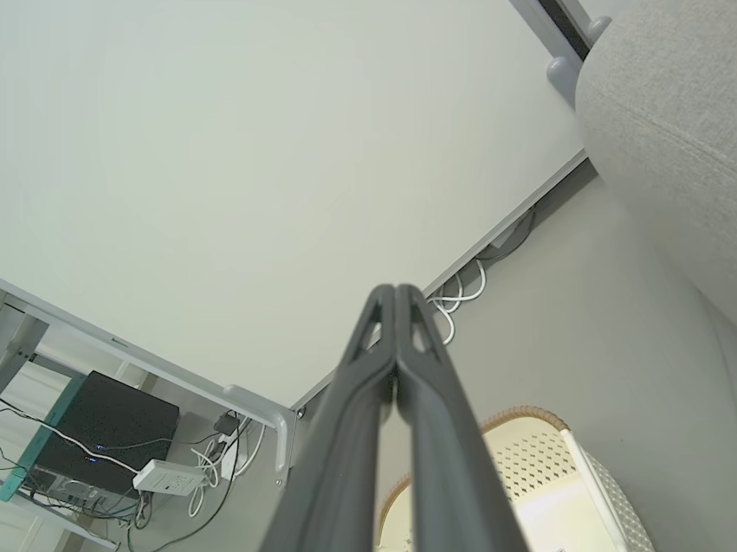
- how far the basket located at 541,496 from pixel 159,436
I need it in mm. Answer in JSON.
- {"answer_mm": 2019}
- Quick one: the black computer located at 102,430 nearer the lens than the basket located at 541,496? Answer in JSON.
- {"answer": false}
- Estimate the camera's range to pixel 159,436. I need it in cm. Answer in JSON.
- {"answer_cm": 206.7}
